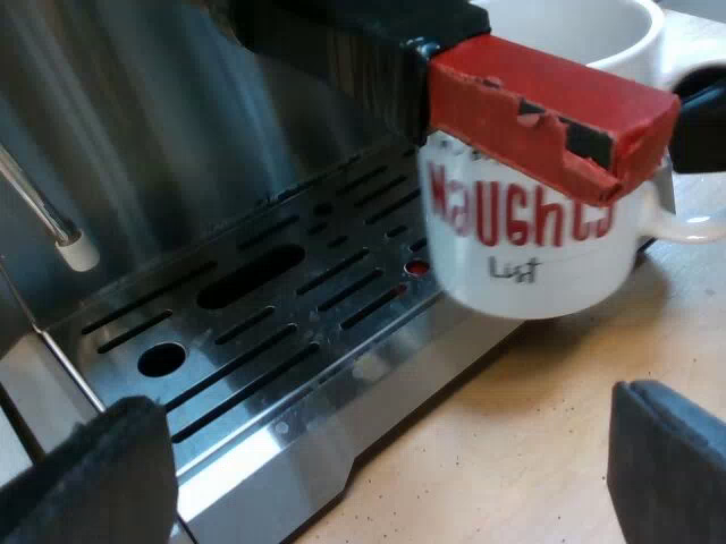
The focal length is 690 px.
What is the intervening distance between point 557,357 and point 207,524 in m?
0.184

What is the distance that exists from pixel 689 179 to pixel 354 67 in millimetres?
348

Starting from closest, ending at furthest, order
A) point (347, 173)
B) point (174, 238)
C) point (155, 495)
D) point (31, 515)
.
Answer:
point (31, 515)
point (155, 495)
point (174, 238)
point (347, 173)

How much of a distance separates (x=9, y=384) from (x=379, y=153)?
0.219m

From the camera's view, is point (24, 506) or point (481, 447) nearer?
point (24, 506)

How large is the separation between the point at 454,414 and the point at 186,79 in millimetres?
190

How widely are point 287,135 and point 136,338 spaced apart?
0.129 metres

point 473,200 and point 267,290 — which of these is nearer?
point 473,200

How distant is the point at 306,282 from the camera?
1.023 ft

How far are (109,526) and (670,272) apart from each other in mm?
344

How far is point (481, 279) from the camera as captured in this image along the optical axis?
26.3 centimetres

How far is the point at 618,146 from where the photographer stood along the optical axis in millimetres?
117

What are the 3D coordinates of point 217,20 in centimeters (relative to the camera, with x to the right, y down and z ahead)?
(-4.4, -7.7, 19.8)

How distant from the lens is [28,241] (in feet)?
0.936

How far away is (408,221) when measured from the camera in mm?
339

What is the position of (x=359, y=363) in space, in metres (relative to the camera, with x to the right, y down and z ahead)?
(-0.005, 0.030, 0.276)

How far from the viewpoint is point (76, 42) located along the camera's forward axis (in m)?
0.261

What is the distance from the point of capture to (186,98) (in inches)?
11.92

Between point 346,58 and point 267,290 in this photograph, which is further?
point 267,290

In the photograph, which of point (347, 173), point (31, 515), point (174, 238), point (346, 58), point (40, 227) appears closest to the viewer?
point (31, 515)

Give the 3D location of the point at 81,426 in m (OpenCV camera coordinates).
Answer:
(-0.110, 0.052, 0.263)

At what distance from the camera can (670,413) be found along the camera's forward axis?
0.100 m

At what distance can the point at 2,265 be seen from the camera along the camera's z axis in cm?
28.3
